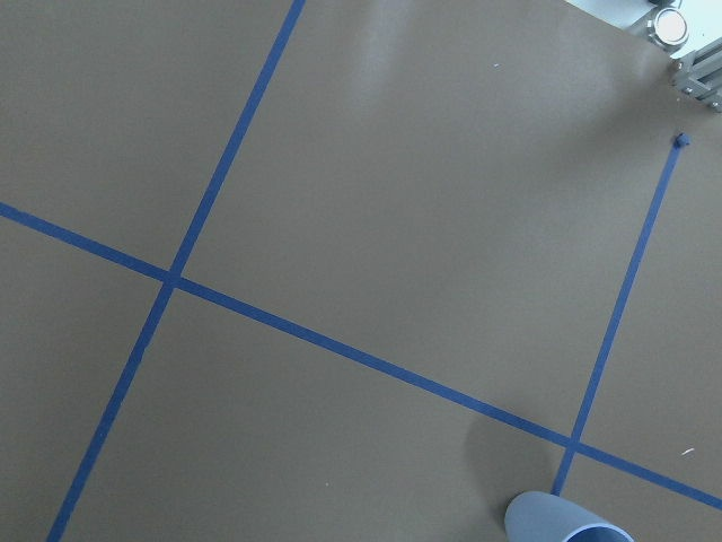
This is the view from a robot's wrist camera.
<question>Depth of the spot at pixel 626,278 minus depth of the spot at pixel 108,400?</question>
<answer>8.1 cm</answer>
<question>How much distance lies between the spot at pixel 245,328 and the spot at pixel 311,507, point to point?</question>
<answer>16.8 cm</answer>
<question>Depth of the spot at pixel 245,328 from the viewer?</question>
<answer>45.7 cm</answer>
<question>Report the depth value at the spot at pixel 531,101.</question>
<answer>51.0 cm</answer>
<question>Tell me the distance from the viewpoint to the spot at pixel 311,507.</question>
<answer>45.9 cm</answer>
